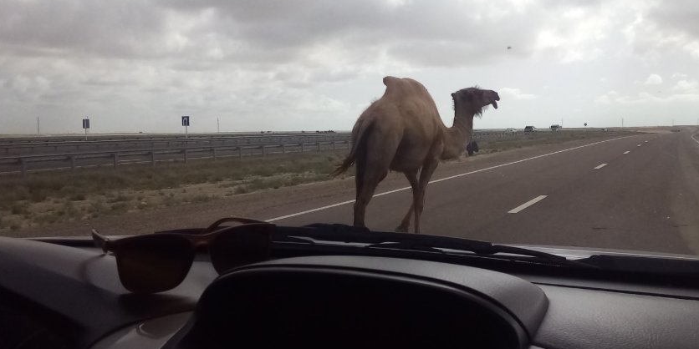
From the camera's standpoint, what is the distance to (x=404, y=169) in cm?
978

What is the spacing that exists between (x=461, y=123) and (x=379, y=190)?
5810 millimetres

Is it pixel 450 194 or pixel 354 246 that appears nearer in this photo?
pixel 354 246

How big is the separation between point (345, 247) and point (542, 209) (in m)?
10.1

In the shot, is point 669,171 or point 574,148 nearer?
point 669,171

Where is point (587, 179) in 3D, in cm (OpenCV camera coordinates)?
(672, 13, 1968)

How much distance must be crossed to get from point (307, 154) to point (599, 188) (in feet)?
57.3

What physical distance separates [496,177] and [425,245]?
1727 cm

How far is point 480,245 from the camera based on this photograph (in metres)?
3.53

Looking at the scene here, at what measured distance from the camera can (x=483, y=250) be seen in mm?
3494

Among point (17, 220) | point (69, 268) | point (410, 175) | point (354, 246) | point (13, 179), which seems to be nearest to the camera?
point (69, 268)

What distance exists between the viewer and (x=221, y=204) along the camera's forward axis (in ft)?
49.4

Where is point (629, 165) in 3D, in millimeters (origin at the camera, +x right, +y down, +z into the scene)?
(10198, -321, 25361)

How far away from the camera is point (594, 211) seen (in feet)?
41.5

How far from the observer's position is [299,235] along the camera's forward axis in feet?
12.9

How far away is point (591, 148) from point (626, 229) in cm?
3618

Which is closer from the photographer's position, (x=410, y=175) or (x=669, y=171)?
(x=410, y=175)

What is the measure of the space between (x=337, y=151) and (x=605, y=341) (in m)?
28.4

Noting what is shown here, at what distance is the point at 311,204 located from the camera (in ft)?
46.8

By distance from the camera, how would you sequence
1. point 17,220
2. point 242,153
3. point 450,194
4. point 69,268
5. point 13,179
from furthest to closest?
point 242,153 > point 13,179 > point 450,194 > point 17,220 > point 69,268

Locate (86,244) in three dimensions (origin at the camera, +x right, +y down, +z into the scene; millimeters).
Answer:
(-1705, 453, 4633)

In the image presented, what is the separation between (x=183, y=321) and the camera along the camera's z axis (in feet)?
9.06

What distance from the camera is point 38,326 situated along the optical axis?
2.77m
